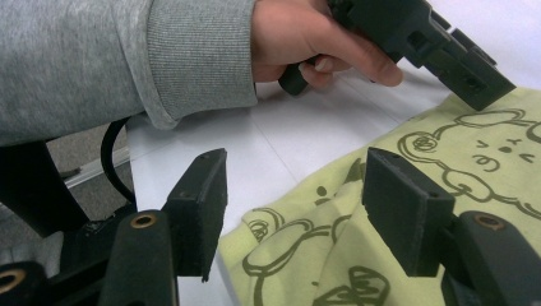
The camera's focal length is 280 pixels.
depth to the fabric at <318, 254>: 5 inches
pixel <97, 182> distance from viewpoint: 45 inches
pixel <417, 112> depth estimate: 8 inches
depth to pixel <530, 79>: 9 inches
